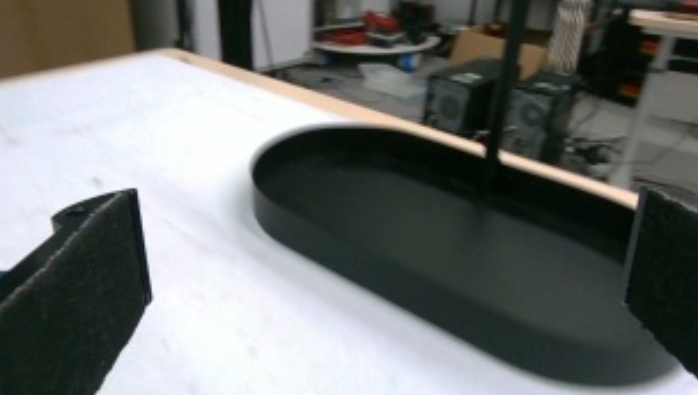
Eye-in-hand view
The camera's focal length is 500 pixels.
(1) Is the spot at (14, 393) set back farther from the camera than the spot at (262, 329)? (yes/no)
Solution: No
(2) Is the spot at (671, 200) set back farther from the camera than the spot at (33, 210)? (yes/no)
Solution: No
(3) Is the spot at (441, 53) set back farther from the camera than the spot at (561, 184)? (yes/no)
Solution: Yes
